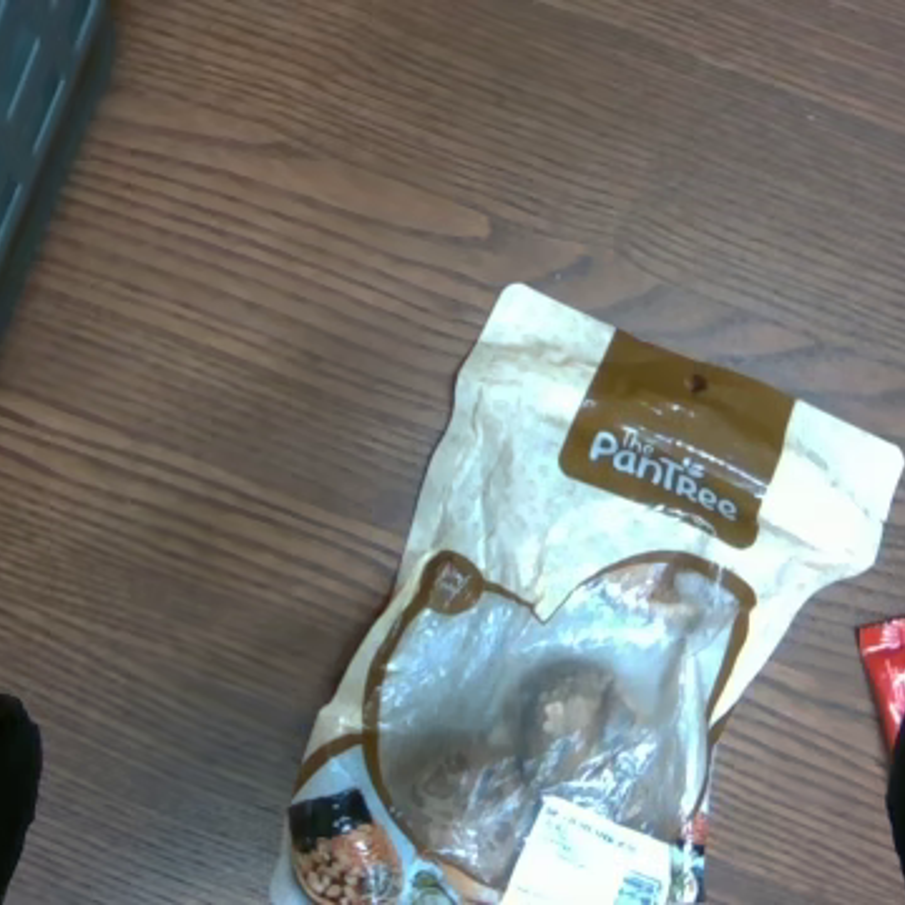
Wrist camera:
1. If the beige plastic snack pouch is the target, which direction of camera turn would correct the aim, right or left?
right
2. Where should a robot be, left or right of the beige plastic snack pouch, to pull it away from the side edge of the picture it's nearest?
left
